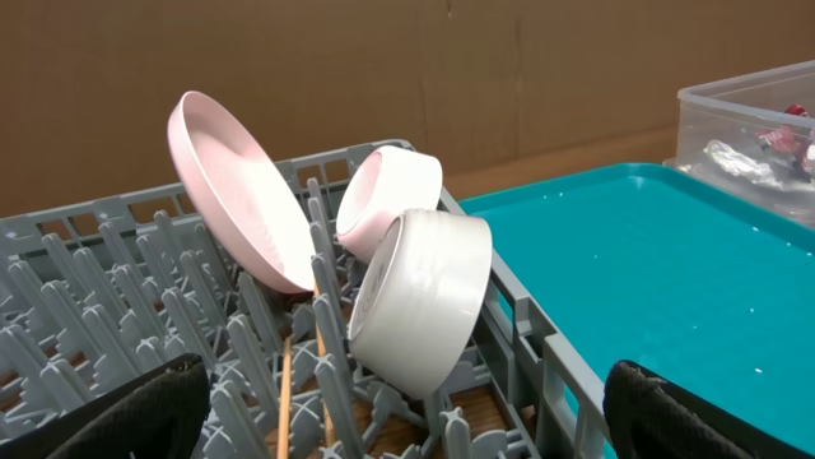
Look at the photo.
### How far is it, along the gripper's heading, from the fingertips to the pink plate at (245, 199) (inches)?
10.8 inches

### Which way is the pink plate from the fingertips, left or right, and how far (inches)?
Left by 5.8 inches

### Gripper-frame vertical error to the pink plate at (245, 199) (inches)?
Down by 2.6 inches

